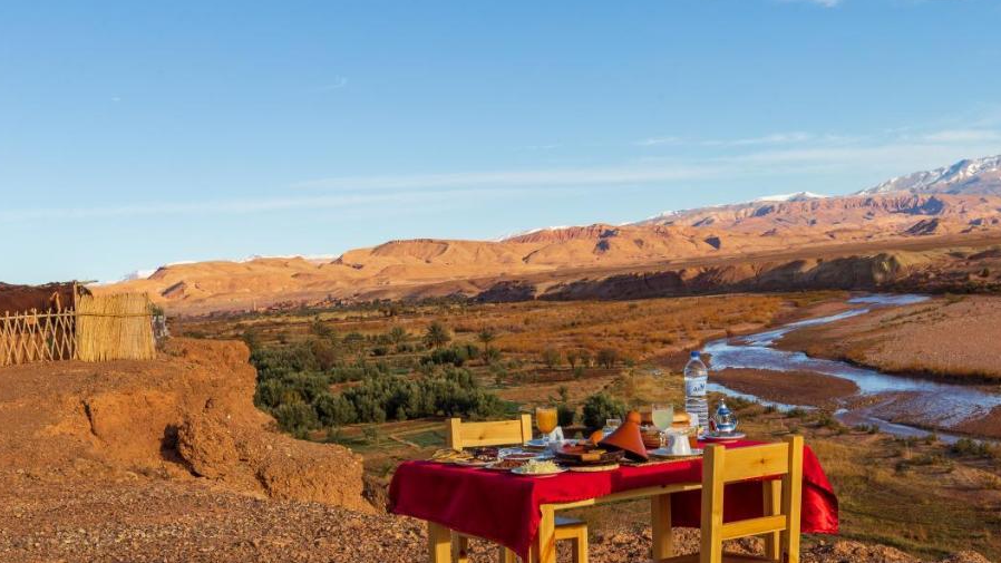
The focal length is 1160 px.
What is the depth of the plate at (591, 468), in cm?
525.8
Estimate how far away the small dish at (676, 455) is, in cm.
557.4
